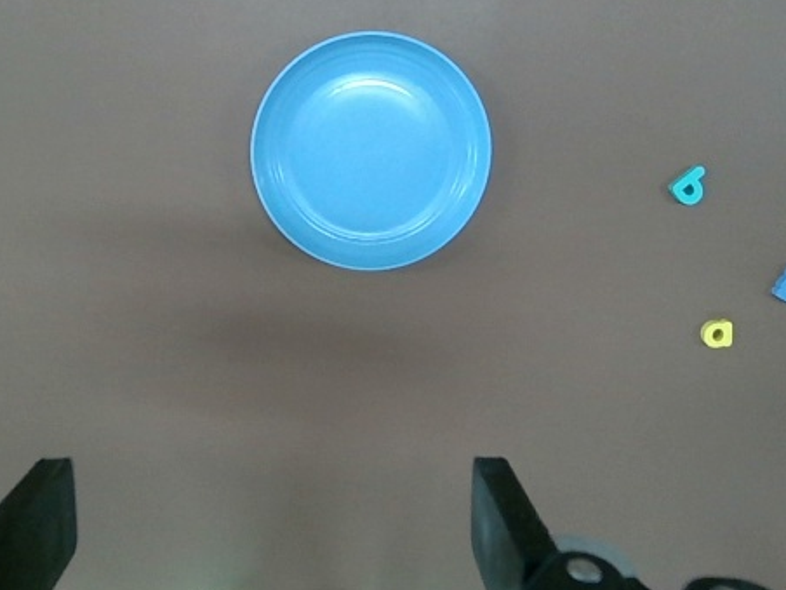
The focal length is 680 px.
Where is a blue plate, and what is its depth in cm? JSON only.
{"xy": [373, 133], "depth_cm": 56.8}
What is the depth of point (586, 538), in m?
0.646
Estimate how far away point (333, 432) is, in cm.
62.7
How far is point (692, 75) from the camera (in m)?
0.563
